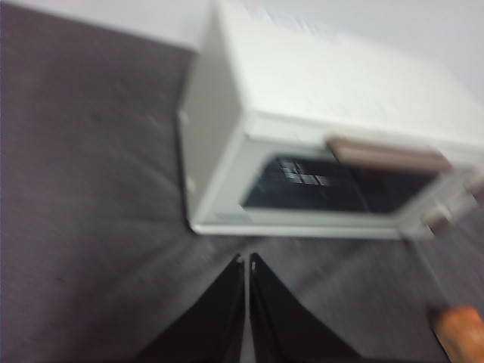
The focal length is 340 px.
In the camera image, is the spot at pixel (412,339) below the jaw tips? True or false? true
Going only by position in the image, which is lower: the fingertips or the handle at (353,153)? the fingertips
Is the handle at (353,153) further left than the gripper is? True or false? false
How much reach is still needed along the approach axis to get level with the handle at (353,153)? 15.7 centimetres
